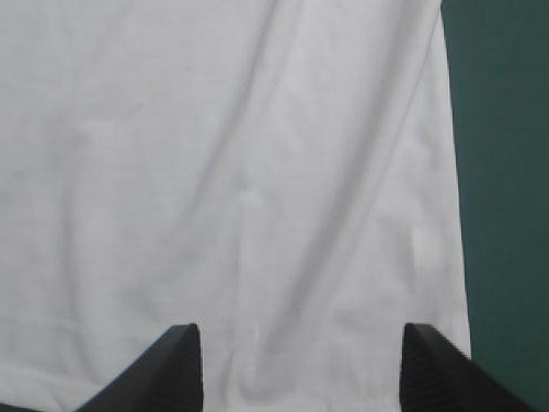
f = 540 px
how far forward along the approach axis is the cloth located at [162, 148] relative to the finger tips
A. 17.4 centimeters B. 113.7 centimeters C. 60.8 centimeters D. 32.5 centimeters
A
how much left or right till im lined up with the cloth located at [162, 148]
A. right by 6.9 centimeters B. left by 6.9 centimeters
B
